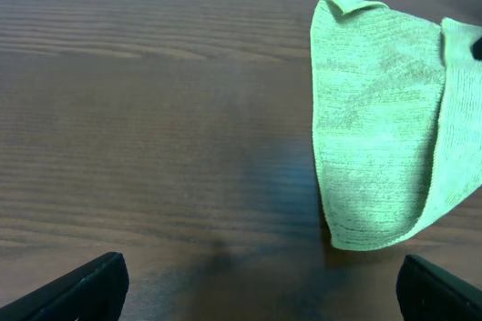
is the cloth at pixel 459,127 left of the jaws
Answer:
No
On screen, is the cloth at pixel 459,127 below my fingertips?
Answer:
No
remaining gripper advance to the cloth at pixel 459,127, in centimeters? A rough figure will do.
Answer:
12 centimeters
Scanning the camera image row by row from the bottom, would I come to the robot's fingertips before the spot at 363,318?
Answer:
No
